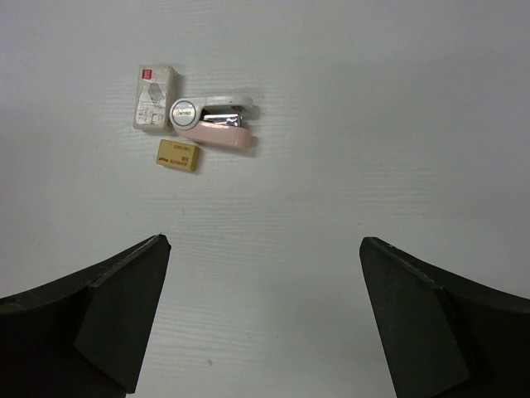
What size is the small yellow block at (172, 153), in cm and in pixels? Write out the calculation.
Physical size ≈ 3.4 cm
Endpoints: (158, 151), (197, 159)
Apparent size = √((197 - 158)² + (159 - 151)²) = 40 px
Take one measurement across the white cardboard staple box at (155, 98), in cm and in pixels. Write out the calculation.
Physical size ≈ 5.6 cm
Endpoints: (152, 131), (159, 65)
Apparent size = √((159 - 152)² + (131 - 65)²) = 66 px
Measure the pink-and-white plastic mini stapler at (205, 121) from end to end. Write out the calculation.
Physical size ≈ 5.6 cm
Endpoints: (170, 120), (240, 122)
Apparent size = √((240 - 170)² + (122 - 120)²) = 70 px
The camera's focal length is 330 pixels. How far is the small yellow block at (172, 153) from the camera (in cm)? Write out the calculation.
Distance from the camera = focal length · physical size / apparent size = 330 · 3.4 / 40 = 28.1 cm
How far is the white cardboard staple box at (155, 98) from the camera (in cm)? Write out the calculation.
Distance from the camera = focal length · physical size / apparent size = 330 · 5.6 / 66 = 28.0 cm
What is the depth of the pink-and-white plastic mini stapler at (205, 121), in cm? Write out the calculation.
Distance from the camera = focal length · physical size / apparent size = 330 · 5.6 / 70 = 26.4 cm
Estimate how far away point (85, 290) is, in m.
0.084
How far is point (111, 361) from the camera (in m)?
0.096
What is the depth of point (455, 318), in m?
0.074
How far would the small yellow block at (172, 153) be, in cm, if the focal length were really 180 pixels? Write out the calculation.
Distance from the camera = focal length · physical size / apparent size = 180 · 3.4 / 40 = 15.3 cm
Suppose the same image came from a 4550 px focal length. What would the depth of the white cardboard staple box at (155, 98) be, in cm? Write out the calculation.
Distance from the camera = focal length · physical size / apparent size = 4550 · 5.6 / 66 = 386.1 cm
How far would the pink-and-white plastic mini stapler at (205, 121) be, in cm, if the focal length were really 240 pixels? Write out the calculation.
Distance from the camera = focal length · physical size / apparent size = 240 · 5.6 / 70 = 19.2 cm
